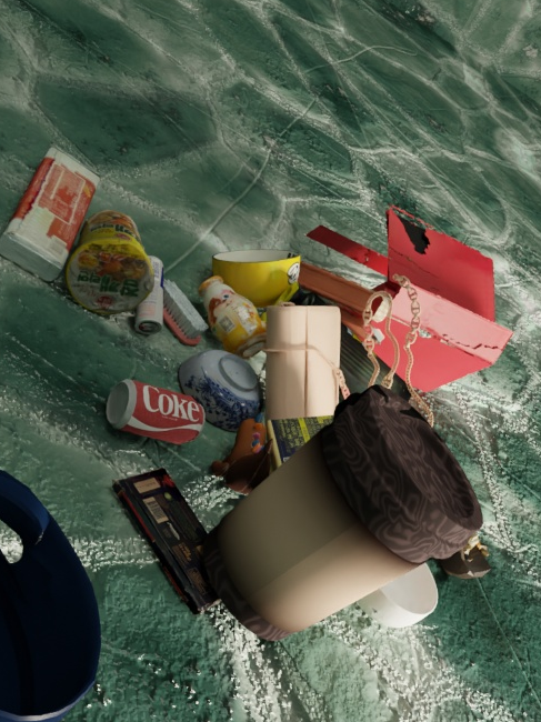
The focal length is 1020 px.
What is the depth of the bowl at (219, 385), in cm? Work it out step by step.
Edges: (199, 352), (254, 418)
Real size parallel to the image plane ≈ 10.1 cm
Size in pixels = √((254 − 199)² + (418 − 352)²) = 86 px
Depth = focal length × real size / size in pixels = 1020 × 10.1 / 86 = 119.8 cm
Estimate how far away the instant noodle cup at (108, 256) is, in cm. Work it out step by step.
Edges: (108, 210), (108, 315)
Real size parallel to the image plane ≈ 12.3 cm
Size in pixels = 315 − 210 = 105 px
Depth = focal length × real size / size in pixels = 1020 × 12.3 / 105 = 119.5 cm
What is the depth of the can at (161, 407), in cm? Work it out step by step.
Edges: (107, 399), (203, 426)
Real size parallel to the image plane ≈ 10.6 cm
Size in pixels = √((203 − 107)² + (426 − 399)²) = 100 px
Depth = focal length × real size / size in pixels = 1020 × 10.6 / 100 = 108.1 cm
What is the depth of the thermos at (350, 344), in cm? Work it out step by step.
Edges: (317, 293), (405, 399)
Real size parallel to the image plane ≈ 18.2 cm
Size in pixels = √((405 − 317)² + (399 − 293)²) = 138 px
Depth = focal length × real size / size in pixels = 1020 × 18.2 / 138 = 134.5 cm
